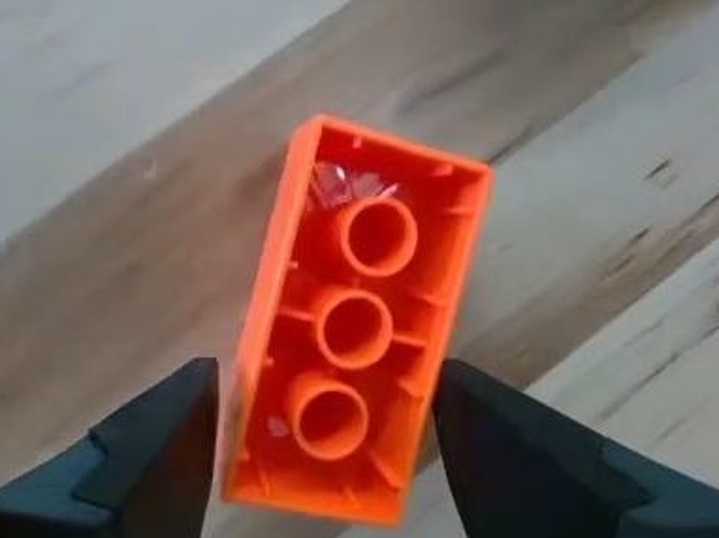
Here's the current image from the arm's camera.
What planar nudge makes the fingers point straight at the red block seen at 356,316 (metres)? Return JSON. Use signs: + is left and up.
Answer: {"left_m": -0.003, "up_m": 0.015}
